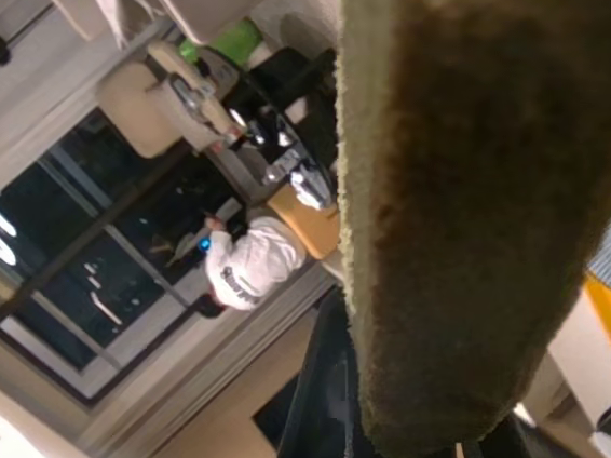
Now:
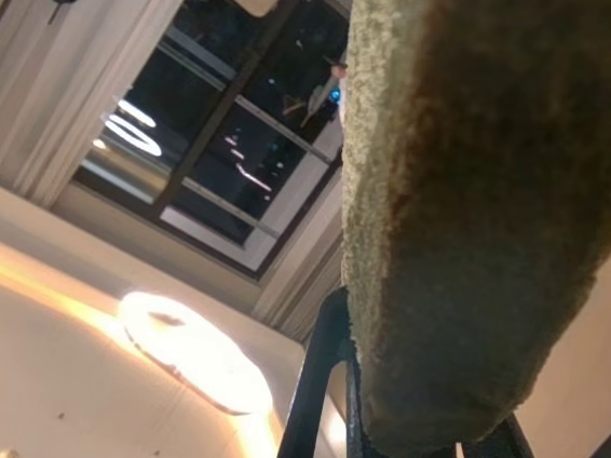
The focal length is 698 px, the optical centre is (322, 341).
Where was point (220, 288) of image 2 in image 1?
[48, 410]
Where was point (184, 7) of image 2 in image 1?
[73, 132]
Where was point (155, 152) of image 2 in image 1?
[10, 261]
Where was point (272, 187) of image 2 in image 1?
[123, 321]
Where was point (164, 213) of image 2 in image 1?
[4, 322]
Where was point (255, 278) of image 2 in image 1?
[88, 405]
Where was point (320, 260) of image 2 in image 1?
[161, 397]
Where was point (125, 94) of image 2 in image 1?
out of view
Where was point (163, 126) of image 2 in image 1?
[24, 238]
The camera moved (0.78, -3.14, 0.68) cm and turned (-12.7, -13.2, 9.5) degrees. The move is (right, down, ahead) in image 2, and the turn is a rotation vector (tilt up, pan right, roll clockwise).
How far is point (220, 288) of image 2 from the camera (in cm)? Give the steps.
In image 1: (48, 410)
Lens distortion: small
Corrected for the turn = (48, 410) rotated by (12.7, 13.2, -9.5) degrees = (223, 284)
Parallax in y = 284 - 288 = -4 px, too small to triangulate
Estimated depth ≈ 522.4 cm
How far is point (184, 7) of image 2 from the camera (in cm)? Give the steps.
In image 1: (73, 132)
Lens distortion: small
Corrected for the turn = (73, 132) rotated by (12.7, 13.2, -9.5) degrees = (185, 2)
Parallax in y = 2 - 7 = -5 px, too small to triangulate
Estimated depth ≈ 422.7 cm
